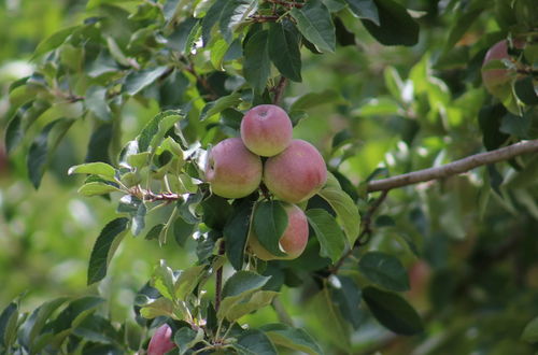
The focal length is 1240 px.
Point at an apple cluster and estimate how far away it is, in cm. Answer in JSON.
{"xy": [274, 172], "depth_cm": 115.5}
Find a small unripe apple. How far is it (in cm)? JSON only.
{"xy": [295, 172], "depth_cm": 114.7}
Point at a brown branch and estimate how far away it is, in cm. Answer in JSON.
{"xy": [220, 279], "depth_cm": 119.6}
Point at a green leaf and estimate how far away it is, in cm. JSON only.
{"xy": [342, 208], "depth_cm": 123.8}
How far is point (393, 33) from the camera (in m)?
1.36
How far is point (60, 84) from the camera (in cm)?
155.0
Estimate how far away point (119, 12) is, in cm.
154.5
